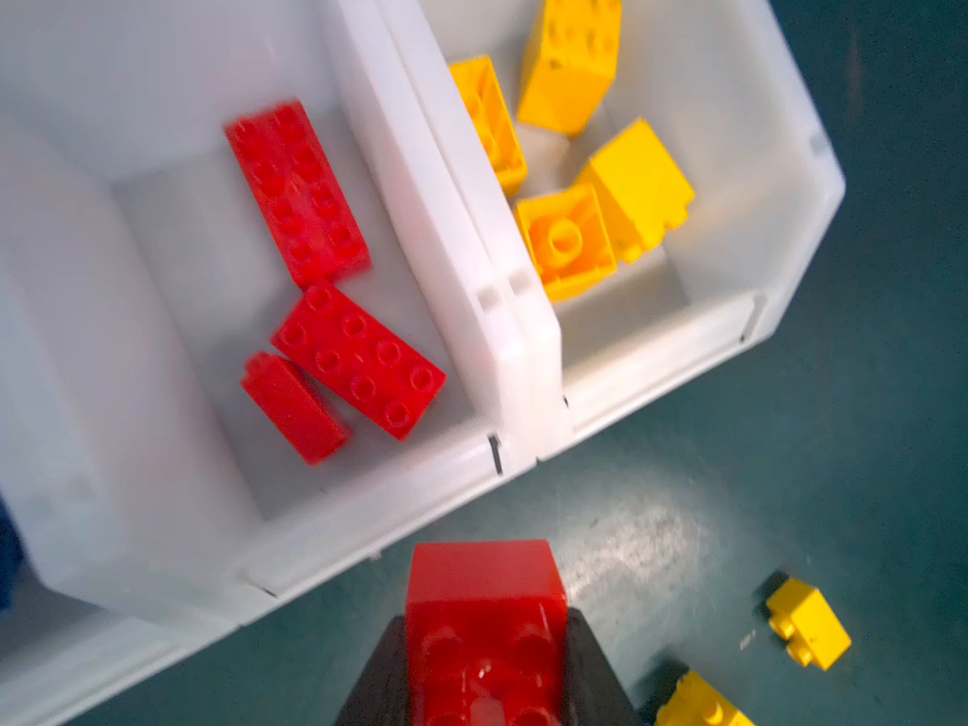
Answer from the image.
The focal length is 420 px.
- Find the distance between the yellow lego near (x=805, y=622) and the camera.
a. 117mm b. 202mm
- b
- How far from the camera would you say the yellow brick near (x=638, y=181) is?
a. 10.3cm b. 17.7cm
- b
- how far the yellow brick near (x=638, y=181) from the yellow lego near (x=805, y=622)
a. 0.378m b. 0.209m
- b
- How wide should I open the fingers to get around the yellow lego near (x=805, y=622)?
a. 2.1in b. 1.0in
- b
